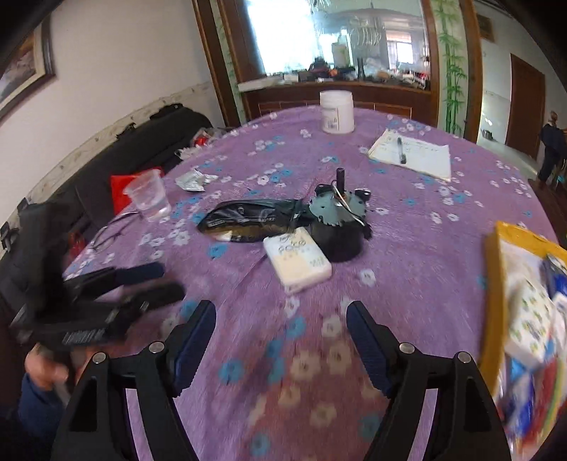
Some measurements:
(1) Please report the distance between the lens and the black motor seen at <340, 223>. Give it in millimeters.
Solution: Around 187 mm.
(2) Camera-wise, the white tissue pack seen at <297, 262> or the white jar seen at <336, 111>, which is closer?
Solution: The white tissue pack.
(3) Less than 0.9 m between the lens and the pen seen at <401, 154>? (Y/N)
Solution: Y.
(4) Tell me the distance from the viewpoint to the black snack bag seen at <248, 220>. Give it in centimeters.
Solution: Around 25.6 cm.
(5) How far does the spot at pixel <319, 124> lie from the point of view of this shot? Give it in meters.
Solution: Around 0.551 m.
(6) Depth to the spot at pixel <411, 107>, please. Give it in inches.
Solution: Around 31.5 in.
